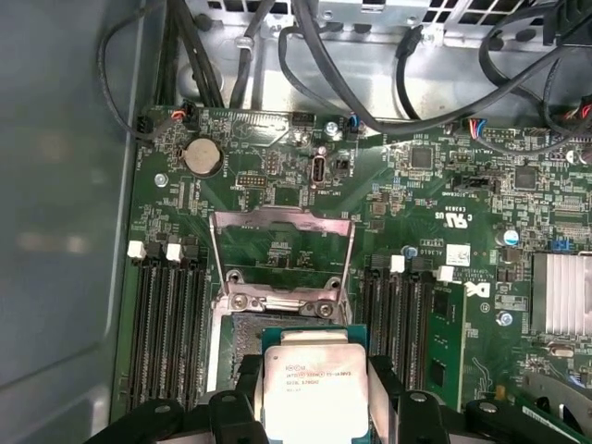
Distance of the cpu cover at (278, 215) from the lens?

~20 cm.

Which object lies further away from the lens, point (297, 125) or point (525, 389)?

Point (297, 125).

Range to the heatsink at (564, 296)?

~19 cm.

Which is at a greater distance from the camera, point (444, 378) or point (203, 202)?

Point (203, 202).

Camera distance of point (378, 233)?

~20 cm.

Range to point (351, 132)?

~20 cm.

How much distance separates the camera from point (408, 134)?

~21 cm.

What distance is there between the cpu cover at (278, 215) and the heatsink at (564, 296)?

~16 cm.

